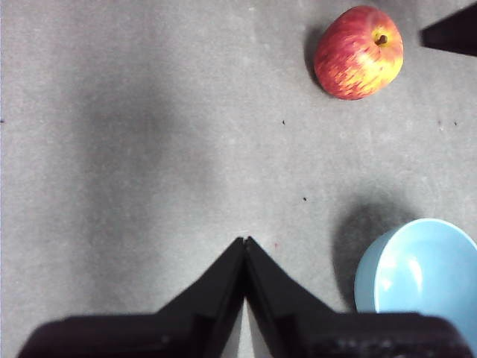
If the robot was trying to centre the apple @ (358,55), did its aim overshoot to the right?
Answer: no
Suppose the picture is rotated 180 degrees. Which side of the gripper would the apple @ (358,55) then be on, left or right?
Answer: left
